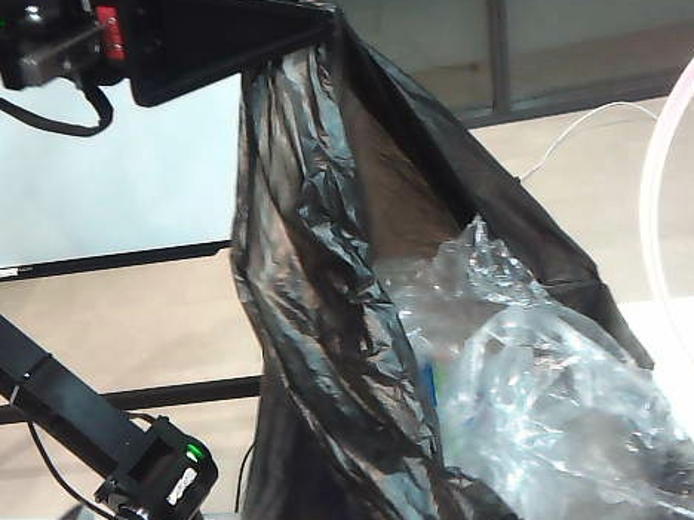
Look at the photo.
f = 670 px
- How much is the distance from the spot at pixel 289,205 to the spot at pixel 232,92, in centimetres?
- 69.5 cm.
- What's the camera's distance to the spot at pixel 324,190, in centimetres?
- 27.9 cm.
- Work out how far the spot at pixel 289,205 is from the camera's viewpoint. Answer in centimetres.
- 28.2 cm.
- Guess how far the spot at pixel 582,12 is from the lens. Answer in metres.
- 2.585 m.
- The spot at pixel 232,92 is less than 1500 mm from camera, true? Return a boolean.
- True
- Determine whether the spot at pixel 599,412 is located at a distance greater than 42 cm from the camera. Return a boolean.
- False
